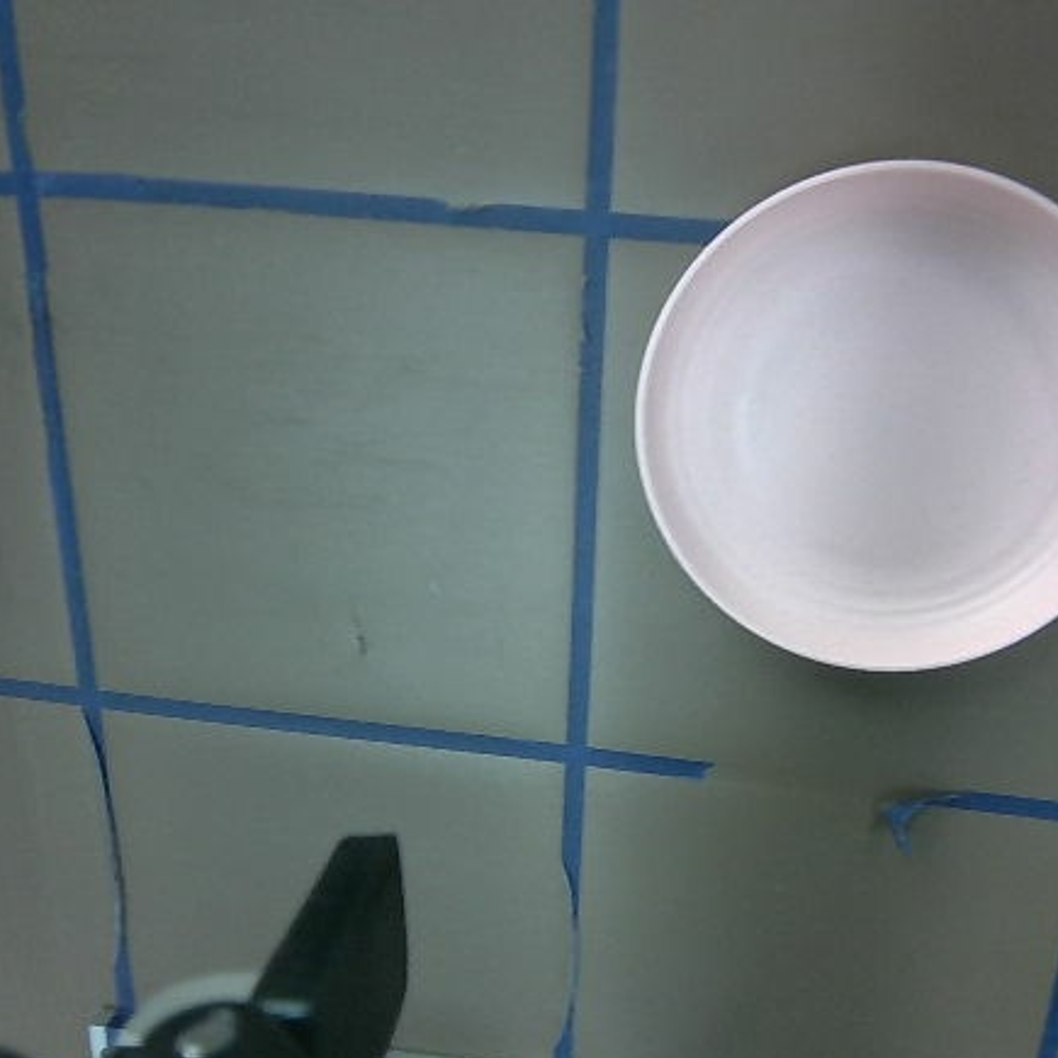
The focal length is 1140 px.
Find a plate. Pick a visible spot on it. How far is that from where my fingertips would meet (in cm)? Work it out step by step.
Where the fingertips would meet: pixel (741, 855), depth: about 15.9 cm
Plate: pixel (901, 402), depth: about 45.0 cm
Ahead = object depth - fingertip depth = 45.0 - 15.9 = 29.1 cm
Right of the fingertips: about 8.4 cm
Down from the fingertips: about -10.9 cm
Total distance = sqrt(ahead^2 + right^2 + down^2) = sqrt(29.1^2 + 8.4^2 + (-10.9)^2) = 32.2 cm
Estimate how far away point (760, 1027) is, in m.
0.566
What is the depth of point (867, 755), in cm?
50.9
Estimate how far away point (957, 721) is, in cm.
49.8
